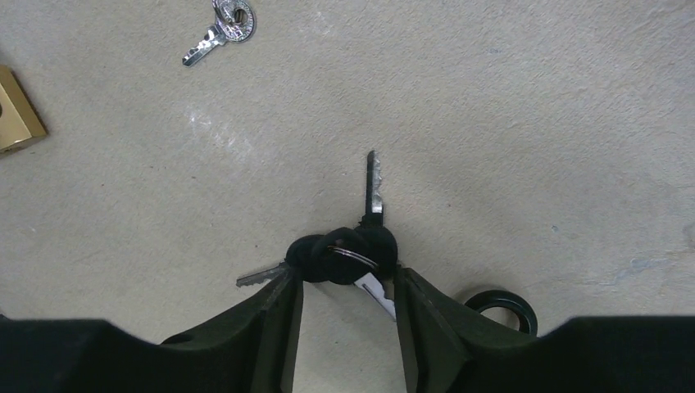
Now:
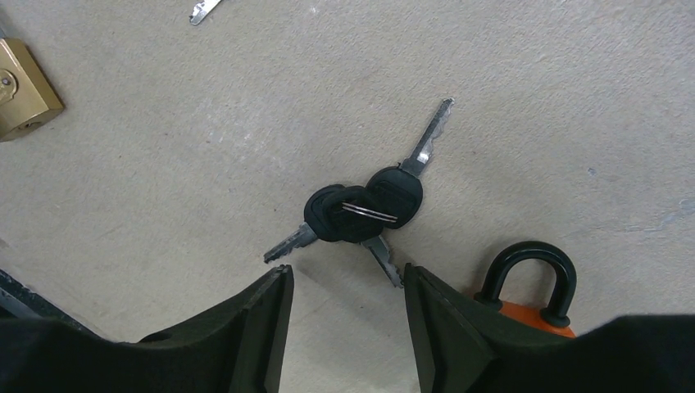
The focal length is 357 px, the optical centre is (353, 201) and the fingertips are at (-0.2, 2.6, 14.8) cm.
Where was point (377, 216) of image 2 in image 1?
[361, 258]
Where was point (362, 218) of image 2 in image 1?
[347, 260]
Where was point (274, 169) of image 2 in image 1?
[258, 207]
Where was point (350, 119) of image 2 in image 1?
[334, 167]
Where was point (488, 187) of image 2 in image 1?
[461, 237]
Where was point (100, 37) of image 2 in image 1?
[90, 69]
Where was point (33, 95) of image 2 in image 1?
[16, 122]
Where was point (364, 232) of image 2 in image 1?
[347, 274]
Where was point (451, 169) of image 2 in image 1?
[427, 218]
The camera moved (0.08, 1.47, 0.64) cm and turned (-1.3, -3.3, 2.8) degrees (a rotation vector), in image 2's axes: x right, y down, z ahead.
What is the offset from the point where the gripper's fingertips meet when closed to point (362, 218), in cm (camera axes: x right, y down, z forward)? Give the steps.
Same point in image 1: (347, 260)
Lens distortion: small
Corrected for the turn = (347, 260) rotated by (1.3, 3.3, -2.8) degrees = (370, 251)
Disparity in y = 251 − 218 = 33 px
Pixels from centre = 251 − 201 = 50 px
Depth = (focal length × move down − pixels from centre × move ahead) ÷ disparity = (357 × 1.47 − 50 × 0.64) ÷ 33 = (524.79 − 32) ÷ 33 = 492.79 ÷ 33 = 14.9 cm
Right of the camera = (x − centre x) × depth ÷ focal length = (362 − 353) × 14.9 ÷ 357 = 0.4 cm
Down from the camera = (y − centre y) × depth ÷ focal length = (218 − 201) × 14.9 ÷ 357 = 0.7 cm
Offset = (right, down, depth) − fingertips = (0.4, 0.7, 14.9) − (-0.2, 2.6, 14.8) = (0.6, -1.9, 0.1) cm
Would closing now pinch that exact spot? maybe
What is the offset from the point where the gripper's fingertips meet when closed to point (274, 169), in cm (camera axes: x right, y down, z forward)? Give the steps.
Same point in image 1: (258, 207)
Lens distortion: small
Corrected for the turn = (258, 207) rotated by (1.3, 3.3, -2.8) degrees = (280, 203)
Disparity in y = 203 − 169 = 34 px
Pixels from centre = 203 − 201 = 2 px
Depth = (focal length × move down − pixels from centre × move ahead) ÷ disparity = (357 × 1.47 − 2 × 0.64) ÷ 34 = (524.79 − 1.28) ÷ 34 = 523.51 ÷ 34 = 15.4 cm
Right of the camera = (x − centre x) × depth ÷ focal length = (274 − 353) × 15.4 ÷ 357 = -3.4 cm
Down from the camera = (y − centre y) × depth ÷ focal length = (169 − 201) × 15.4 ÷ 357 = -1.4 cm
Offset = (right, down, depth) − fingertips = (-3.4, -1.4, 15.4) − (-0.2, 2.6, 14.8) = (-3.2, -4.0, 0.6) cm
Would closing now pinch that exact spot? no
